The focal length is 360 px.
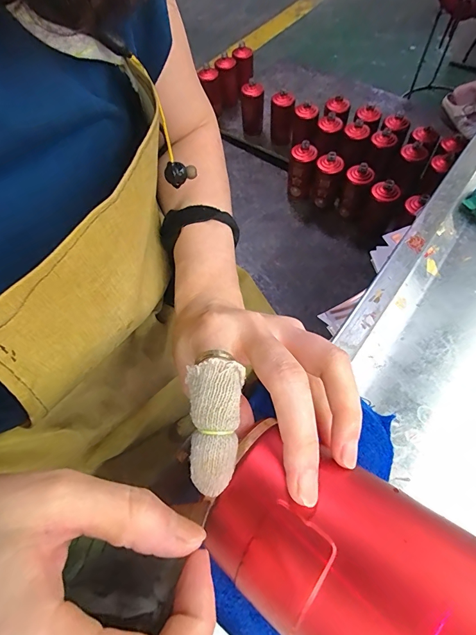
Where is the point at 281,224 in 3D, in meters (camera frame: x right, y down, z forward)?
(0.145, -0.306, 1.191)

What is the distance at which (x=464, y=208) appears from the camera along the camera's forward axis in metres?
0.390

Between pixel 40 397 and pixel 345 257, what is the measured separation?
1057 millimetres

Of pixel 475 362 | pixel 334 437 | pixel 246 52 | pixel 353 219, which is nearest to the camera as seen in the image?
pixel 334 437

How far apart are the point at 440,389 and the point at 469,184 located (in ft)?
0.812

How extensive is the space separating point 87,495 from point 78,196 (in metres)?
0.149

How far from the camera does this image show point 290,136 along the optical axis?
1321mm

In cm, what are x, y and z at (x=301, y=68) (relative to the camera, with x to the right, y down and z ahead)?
(27.6, -108.8, 157.6)

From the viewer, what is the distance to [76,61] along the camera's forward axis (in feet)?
0.605

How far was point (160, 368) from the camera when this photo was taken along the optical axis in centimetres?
32.7

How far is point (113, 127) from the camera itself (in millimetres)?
206

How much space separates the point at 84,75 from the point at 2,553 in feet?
0.715

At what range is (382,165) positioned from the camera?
1.117 m

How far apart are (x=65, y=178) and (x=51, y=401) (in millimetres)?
122

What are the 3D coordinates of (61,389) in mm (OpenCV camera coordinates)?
(-100, 41, 205)

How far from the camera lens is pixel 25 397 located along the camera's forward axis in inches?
7.04

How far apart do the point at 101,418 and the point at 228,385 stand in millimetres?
204

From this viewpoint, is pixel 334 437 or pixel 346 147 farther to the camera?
pixel 346 147

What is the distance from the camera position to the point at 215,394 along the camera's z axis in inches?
6.28

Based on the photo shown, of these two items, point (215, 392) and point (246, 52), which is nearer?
point (215, 392)

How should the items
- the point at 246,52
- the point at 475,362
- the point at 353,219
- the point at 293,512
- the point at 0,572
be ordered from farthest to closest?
the point at 246,52
the point at 353,219
the point at 475,362
the point at 293,512
the point at 0,572

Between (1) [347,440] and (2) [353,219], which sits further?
(2) [353,219]

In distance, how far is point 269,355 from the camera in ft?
0.567
